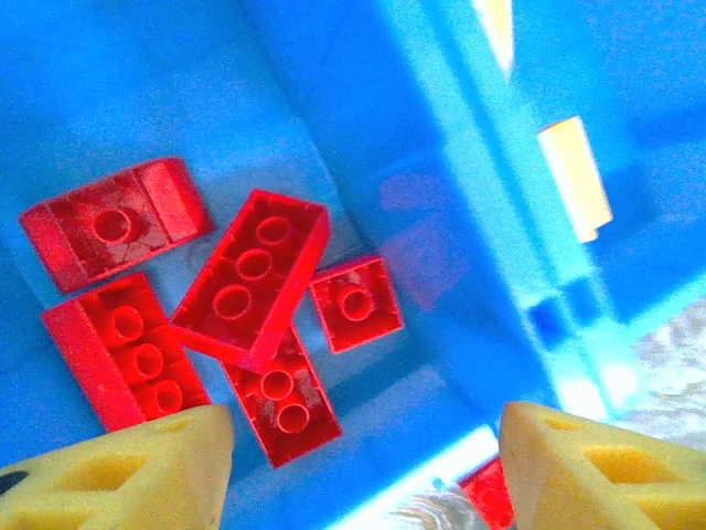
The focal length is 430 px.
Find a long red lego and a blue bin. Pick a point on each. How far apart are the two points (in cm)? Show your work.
Long red lego: pixel (234, 315), depth ≈ 14.4 cm
Blue bin: pixel (376, 110), depth ≈ 11.0 cm
Gap in the image plane ≈ 7.2 cm
Depth gap = 14.4 - 11.0 = 3.4 cm
Straight-line distance = sqrt(gap in the image plane^2 + depth gap^2) = sqrt(7.2^2 + 3.4^2) = 8.0 cm
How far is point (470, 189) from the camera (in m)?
0.090
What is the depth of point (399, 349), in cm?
20.6
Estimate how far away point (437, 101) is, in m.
0.087
